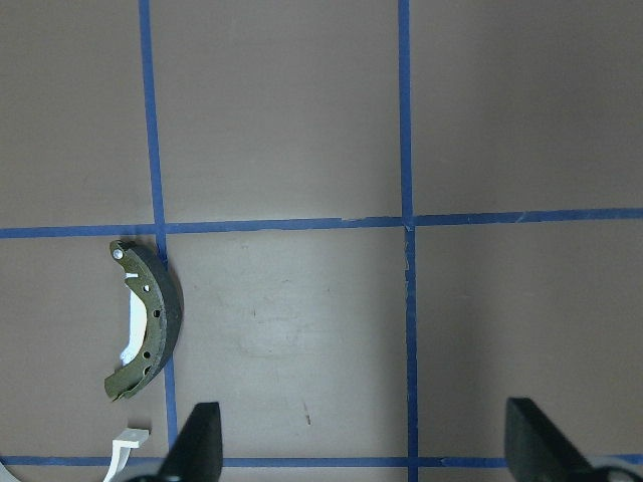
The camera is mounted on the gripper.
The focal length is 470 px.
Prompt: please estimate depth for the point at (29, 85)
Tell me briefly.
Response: About 44.3 centimeters from the camera.

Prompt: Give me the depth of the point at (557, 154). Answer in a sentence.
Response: It's roughly 42.6 centimeters from the lens.

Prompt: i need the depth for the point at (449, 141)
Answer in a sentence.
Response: I'd say 43.0 centimeters.

